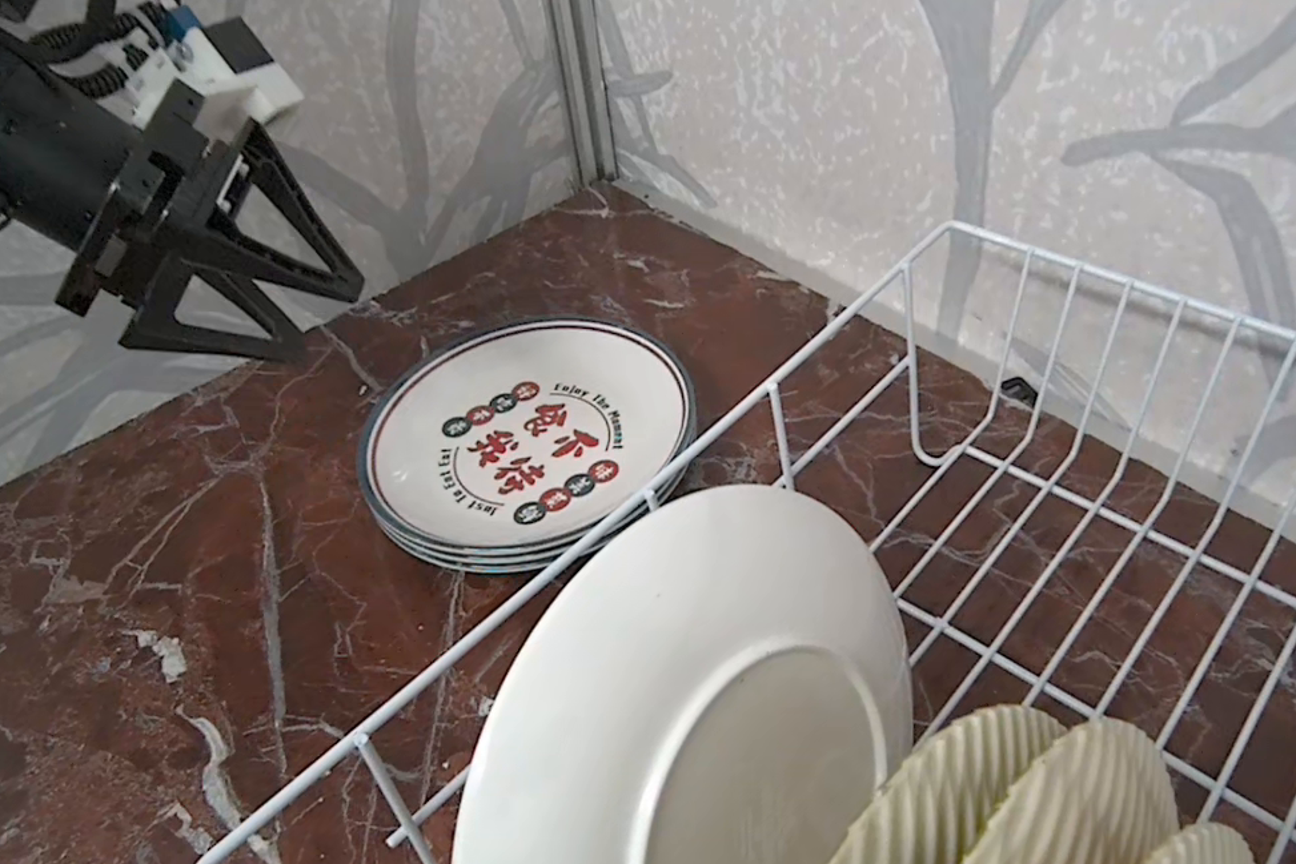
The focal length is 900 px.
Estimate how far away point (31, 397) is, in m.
0.646
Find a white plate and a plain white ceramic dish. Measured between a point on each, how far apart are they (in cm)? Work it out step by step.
White plate: at (532, 429), depth ≈ 56.0 cm
Plain white ceramic dish: at (691, 744), depth ≈ 26.3 cm
Offset in the image plane ≈ 14.9 cm
Depth offset = 56.0 - 26.3 = 29.7 cm
Total distance = √(offset in the image plane² + depth offset²) = √(14.9² + 29.7²) = 33.2 cm
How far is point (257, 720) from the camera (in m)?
0.454
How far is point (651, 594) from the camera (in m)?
0.264
